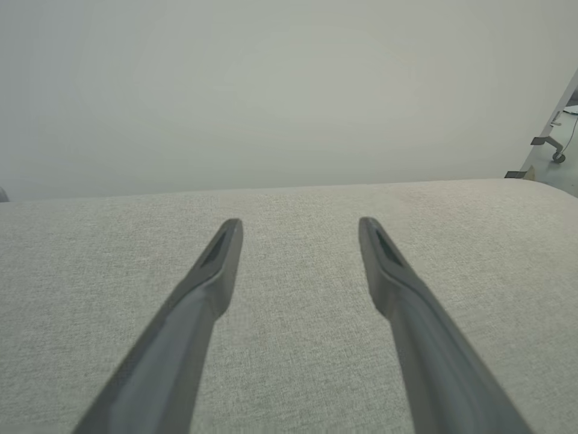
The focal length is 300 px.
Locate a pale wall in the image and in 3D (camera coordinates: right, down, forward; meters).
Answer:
[265, 90], at (-0.042, -0.229, 0.520)

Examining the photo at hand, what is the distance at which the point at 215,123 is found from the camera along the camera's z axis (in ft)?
1.778

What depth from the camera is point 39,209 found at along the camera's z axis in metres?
0.318

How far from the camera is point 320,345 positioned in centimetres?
21.2

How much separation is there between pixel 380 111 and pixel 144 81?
43.9 centimetres

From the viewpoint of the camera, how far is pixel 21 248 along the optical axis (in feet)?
0.859

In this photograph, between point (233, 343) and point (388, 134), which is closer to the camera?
point (233, 343)

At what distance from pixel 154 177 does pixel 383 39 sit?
0.505 m

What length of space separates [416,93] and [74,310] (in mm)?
629

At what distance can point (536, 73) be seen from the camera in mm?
580

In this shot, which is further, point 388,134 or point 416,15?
point 388,134

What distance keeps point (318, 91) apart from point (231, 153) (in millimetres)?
207

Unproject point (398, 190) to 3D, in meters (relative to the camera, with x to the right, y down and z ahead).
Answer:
(0.167, -0.040, 0.446)

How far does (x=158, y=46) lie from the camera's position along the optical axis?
0.451 metres

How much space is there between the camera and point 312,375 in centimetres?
19.5

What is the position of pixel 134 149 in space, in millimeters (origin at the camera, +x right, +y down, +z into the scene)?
(-293, -129, 547)

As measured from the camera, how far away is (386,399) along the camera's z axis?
18.8 cm

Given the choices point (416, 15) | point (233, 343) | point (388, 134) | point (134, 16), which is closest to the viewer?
point (233, 343)
